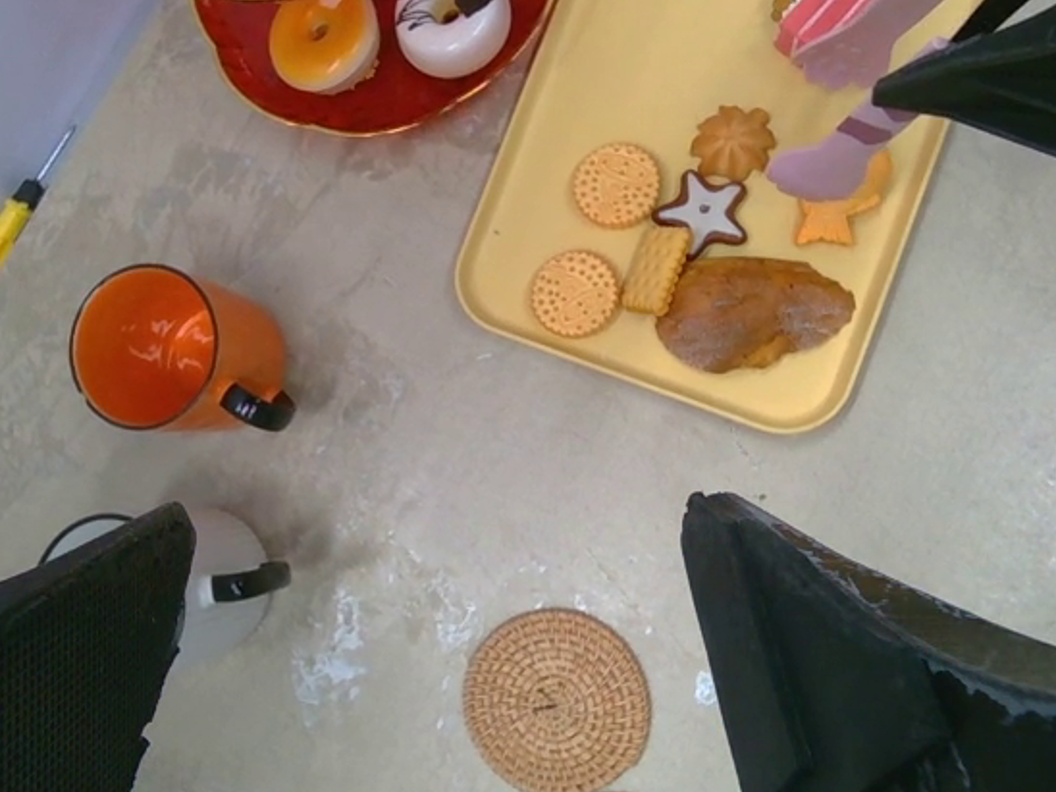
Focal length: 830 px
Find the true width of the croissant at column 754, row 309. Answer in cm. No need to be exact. 6 centimetres
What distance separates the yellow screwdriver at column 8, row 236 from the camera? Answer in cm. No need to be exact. 56 centimetres
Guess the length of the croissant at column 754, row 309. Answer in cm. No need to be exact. 10 centimetres
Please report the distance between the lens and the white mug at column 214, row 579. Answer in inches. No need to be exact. 16 inches
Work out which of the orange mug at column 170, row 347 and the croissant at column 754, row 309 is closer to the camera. The croissant
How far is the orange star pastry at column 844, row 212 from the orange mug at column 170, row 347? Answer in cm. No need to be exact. 38 centimetres
